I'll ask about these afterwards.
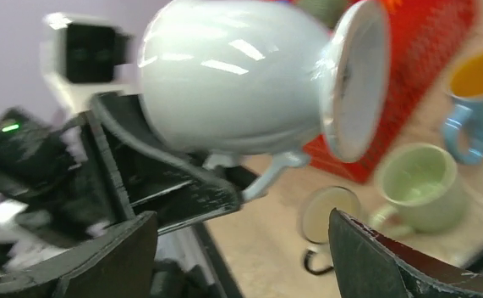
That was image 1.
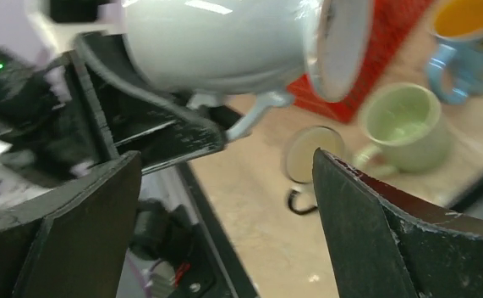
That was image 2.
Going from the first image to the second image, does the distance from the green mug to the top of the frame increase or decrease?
Decrease.

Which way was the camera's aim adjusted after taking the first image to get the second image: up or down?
Down.

